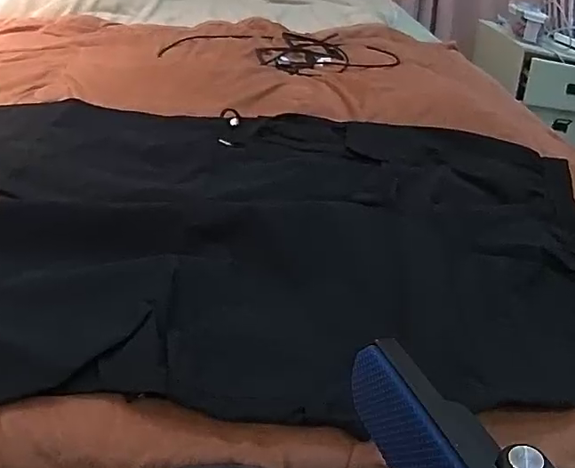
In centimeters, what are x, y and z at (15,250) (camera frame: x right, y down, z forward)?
(-16.0, 1.1, 30.8)

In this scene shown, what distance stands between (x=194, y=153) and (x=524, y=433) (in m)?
0.32

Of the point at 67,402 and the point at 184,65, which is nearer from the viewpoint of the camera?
the point at 67,402

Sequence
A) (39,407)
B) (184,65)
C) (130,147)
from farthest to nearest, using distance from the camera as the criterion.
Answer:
(184,65) → (130,147) → (39,407)

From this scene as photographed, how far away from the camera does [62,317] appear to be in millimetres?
273

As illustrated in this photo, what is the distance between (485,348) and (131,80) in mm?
458

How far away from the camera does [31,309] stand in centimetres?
27.3

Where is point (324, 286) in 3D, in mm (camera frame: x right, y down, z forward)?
(22, 30, 321)

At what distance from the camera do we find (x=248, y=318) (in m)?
0.29

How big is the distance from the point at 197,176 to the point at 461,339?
22.8 centimetres

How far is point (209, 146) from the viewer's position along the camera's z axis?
1.522ft

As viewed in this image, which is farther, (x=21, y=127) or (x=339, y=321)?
(x=21, y=127)

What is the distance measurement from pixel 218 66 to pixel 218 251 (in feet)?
1.22

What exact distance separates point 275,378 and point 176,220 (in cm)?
13.3

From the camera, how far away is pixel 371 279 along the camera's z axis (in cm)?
33.2

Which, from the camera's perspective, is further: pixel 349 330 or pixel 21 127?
pixel 21 127

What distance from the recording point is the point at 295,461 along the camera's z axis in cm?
24.0

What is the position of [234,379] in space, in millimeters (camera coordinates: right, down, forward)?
(-23, 68, 261)

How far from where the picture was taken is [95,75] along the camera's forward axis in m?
0.59

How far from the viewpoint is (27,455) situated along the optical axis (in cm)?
22.7

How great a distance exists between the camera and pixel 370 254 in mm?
352

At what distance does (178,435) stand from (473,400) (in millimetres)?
146

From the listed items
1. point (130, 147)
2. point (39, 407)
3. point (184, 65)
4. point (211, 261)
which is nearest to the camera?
point (39, 407)
